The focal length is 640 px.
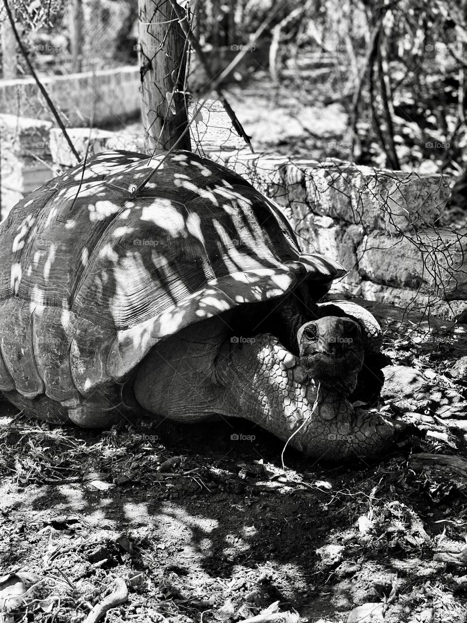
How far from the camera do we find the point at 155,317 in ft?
9.34

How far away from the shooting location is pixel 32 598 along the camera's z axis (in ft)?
7.09

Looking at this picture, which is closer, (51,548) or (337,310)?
(51,548)

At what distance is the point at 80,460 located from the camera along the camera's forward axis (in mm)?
3057

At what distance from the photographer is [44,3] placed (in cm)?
532

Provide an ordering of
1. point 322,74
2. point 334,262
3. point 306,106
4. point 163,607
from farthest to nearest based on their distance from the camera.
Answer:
point 322,74 → point 306,106 → point 334,262 → point 163,607

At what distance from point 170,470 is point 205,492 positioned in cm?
23

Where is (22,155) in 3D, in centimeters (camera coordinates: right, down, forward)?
(-219, -161, 667)

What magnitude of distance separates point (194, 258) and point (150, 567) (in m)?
1.33

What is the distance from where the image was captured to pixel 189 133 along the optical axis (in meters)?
4.36

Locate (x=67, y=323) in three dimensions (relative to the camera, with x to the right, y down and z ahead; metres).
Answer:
(-0.80, 0.06, 3.08)

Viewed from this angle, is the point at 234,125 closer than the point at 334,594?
No

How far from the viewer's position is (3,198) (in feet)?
23.6

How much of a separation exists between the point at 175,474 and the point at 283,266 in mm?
1064

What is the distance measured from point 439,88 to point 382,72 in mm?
1759

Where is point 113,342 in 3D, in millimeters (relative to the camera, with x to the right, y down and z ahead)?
(-547, 143, 2926)

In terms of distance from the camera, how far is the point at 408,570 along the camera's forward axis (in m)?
2.19

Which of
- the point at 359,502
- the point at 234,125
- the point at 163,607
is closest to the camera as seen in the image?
the point at 163,607

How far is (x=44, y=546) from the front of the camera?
2436 millimetres

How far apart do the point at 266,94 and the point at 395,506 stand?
11297 millimetres

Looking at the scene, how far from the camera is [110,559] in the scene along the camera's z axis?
7.72 ft

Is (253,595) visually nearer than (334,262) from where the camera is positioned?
Yes

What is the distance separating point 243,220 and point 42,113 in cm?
532
